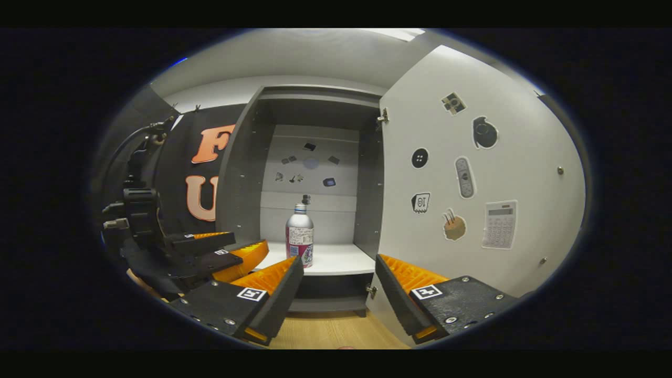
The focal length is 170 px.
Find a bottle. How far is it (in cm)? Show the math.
Location: (300, 235)
Edges: (285, 235), (313, 235)
Size in pixels = 313 − 285 = 28 px
Real size ≈ 6.7 cm
Depth = focal length × real size / size in pixels = 170 × 6.7 / 28 = 40.7 cm
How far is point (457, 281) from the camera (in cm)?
6.5
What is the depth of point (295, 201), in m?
0.665
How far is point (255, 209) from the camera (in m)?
0.560
